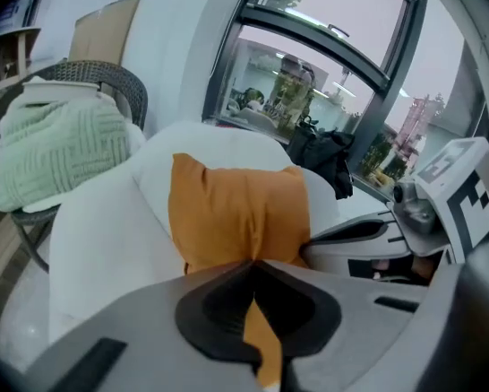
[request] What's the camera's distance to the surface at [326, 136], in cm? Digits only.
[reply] 52.6
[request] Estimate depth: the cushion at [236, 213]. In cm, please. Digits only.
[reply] 11.7
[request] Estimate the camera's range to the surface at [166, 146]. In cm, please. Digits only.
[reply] 24.5
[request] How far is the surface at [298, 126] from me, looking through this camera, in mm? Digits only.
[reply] 484
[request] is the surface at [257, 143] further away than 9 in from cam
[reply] Yep
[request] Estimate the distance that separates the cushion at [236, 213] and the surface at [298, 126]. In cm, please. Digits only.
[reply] 52.0
